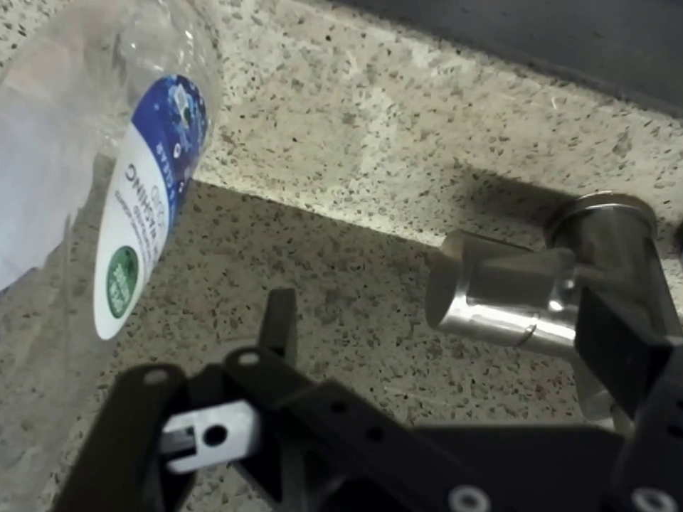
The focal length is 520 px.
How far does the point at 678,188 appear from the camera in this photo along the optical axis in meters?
0.27

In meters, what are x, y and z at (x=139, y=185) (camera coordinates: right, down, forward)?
(-0.068, -0.024, 0.177)

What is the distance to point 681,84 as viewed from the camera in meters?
0.24

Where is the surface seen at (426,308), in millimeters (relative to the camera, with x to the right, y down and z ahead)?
(42, 26, 255)

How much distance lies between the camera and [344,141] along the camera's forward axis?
0.27 metres

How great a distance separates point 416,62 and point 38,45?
0.14m

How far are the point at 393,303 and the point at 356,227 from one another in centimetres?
5.4

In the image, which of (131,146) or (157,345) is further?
(157,345)

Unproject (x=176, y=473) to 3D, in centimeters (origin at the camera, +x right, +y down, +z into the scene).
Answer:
(-3.3, 4.4, 10.6)

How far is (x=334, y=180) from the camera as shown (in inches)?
11.40

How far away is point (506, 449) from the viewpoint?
90 millimetres

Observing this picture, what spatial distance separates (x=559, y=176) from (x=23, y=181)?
237mm

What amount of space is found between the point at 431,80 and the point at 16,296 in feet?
0.69

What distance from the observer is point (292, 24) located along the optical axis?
0.733 ft

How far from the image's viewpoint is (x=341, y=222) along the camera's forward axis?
1.023ft

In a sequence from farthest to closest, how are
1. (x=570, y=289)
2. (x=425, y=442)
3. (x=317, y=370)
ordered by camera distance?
(x=317, y=370) > (x=570, y=289) > (x=425, y=442)

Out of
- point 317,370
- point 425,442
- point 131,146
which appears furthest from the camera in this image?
point 317,370

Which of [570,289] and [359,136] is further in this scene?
[359,136]

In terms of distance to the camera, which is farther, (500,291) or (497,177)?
(497,177)

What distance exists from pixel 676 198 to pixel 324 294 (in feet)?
0.62

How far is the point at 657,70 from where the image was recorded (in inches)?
9.61

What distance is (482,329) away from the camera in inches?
9.13

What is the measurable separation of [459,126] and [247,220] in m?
0.12
